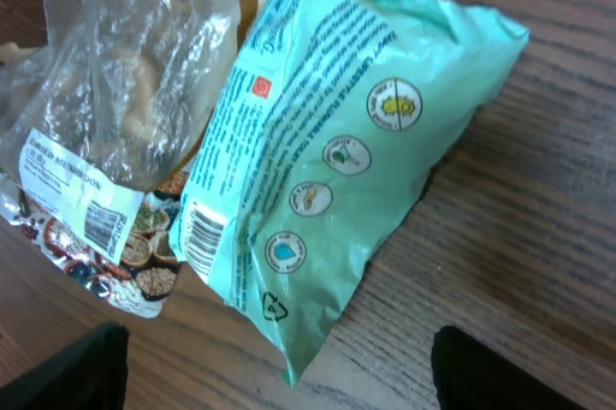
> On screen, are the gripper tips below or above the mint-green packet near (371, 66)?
below
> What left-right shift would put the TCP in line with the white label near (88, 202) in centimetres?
left by 7.6 centimeters
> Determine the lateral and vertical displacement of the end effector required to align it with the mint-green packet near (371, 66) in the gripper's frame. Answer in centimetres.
right by 1.9 centimeters, up by 6.2 centimeters
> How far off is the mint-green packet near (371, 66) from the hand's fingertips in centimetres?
6.9 centimeters
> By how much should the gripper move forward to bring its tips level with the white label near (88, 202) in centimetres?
6.0 centimeters
